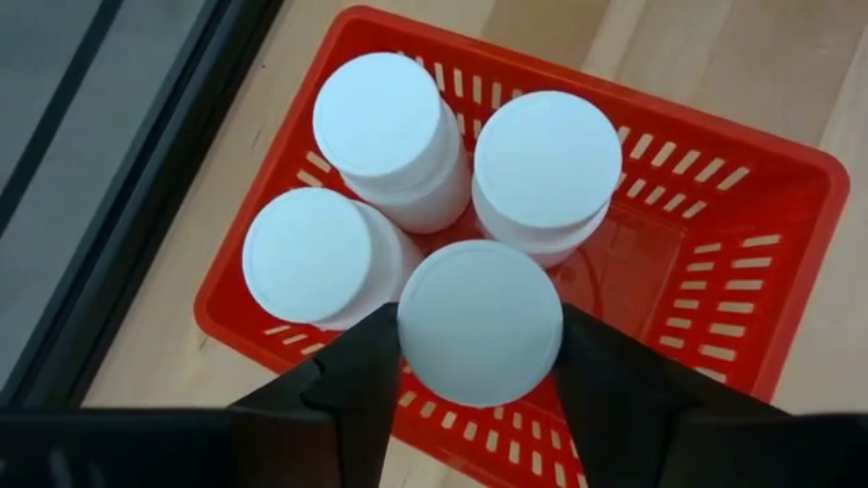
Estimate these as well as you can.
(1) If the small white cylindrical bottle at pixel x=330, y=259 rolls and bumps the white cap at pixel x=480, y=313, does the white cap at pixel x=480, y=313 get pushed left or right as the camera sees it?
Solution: right
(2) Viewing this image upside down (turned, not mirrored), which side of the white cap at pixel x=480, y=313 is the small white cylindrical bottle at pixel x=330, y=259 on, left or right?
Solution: right
